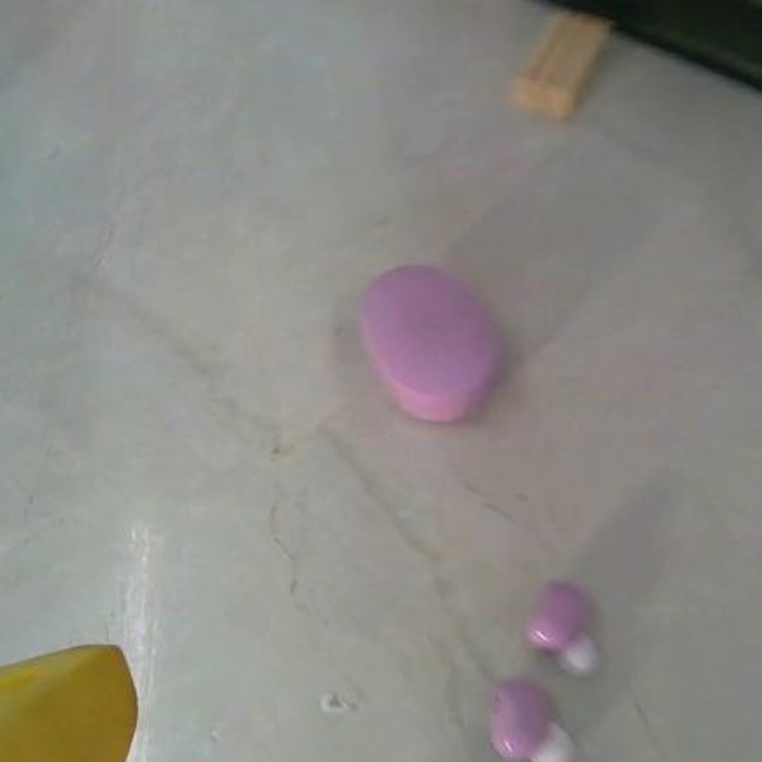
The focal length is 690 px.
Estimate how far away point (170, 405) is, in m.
0.25
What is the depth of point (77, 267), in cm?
28.5
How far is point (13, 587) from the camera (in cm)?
22.2
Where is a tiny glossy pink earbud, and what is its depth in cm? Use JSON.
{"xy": [556, 629], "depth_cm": 20.4}
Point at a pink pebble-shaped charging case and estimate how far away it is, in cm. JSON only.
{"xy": [431, 340], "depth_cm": 24.3}
